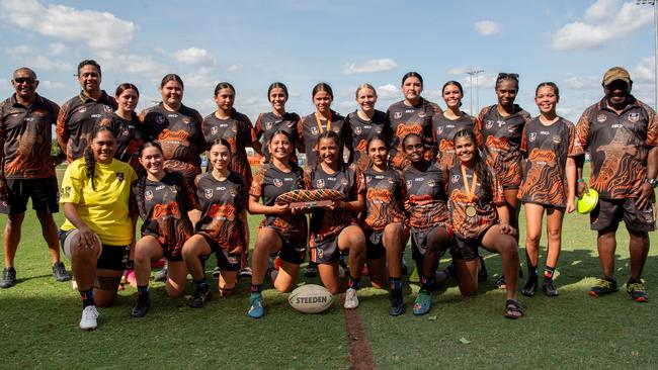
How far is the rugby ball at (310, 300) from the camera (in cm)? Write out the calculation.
Edges: (288, 298), (333, 298)
Real size ~ 38.8 cm
Size in the image = 333 - 288 = 45 px
Focal length ~ 490 px
Distance from the camera = focal length * real size / size in the image = 490 * 38.8 / 45 = 422.5 cm
